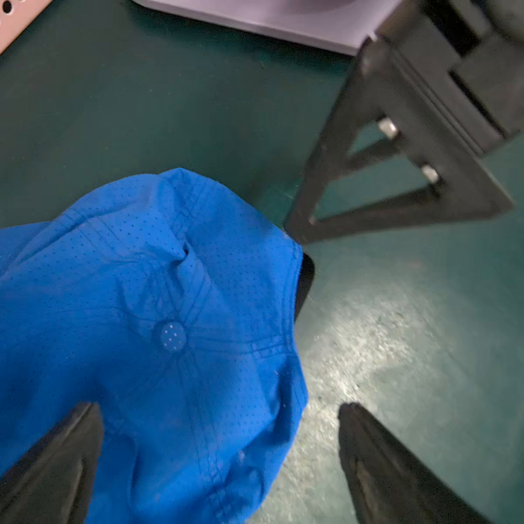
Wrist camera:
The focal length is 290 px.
Q1. After a 9 centimeters push forward along its pointing axis, is the end effector still shy of the blue baseball cap? Write 1 for yes and 0 for no.
A1. 0

Q2. Verify: TCP axis passes within 2.1 centimeters of the blue baseball cap. Write 1 for yes and 0 for no.
A2. 0

